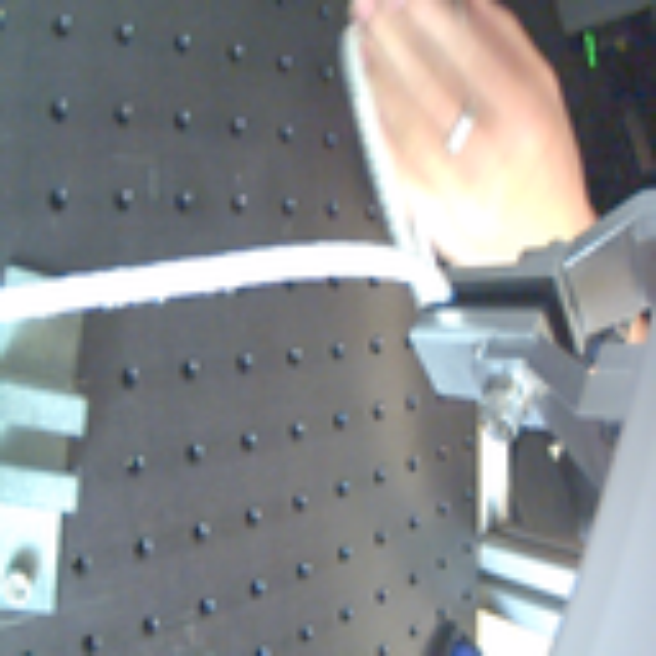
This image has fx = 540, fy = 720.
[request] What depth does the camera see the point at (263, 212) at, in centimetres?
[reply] about 23.0 centimetres
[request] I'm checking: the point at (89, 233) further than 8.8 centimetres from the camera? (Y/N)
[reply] Y
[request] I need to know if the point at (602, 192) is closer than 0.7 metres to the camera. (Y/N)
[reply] Y
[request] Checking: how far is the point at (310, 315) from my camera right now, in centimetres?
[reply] about 24.6 centimetres
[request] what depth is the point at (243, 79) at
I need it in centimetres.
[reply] about 22.3 centimetres
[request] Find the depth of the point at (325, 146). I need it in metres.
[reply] about 0.251 metres
